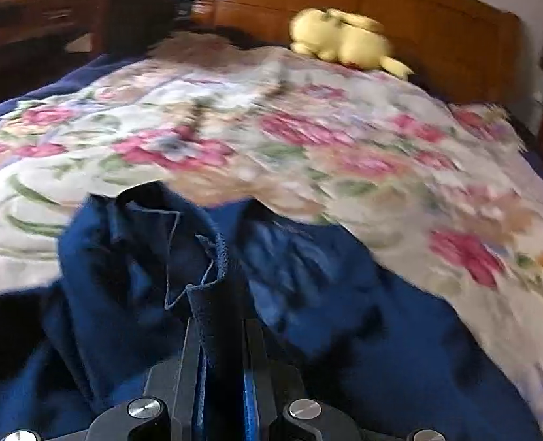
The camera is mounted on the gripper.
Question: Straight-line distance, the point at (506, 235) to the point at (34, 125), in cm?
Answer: Close to 88.8 centimeters.

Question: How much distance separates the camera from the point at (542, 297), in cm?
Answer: The camera is 46.7 centimeters from the point at (542, 297).

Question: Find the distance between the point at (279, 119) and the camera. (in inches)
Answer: Maybe 35.5 inches.

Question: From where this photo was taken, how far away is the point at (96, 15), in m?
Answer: Estimated at 1.035 meters.

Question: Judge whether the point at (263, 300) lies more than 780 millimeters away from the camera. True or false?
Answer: False

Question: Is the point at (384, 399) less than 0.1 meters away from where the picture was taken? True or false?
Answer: False

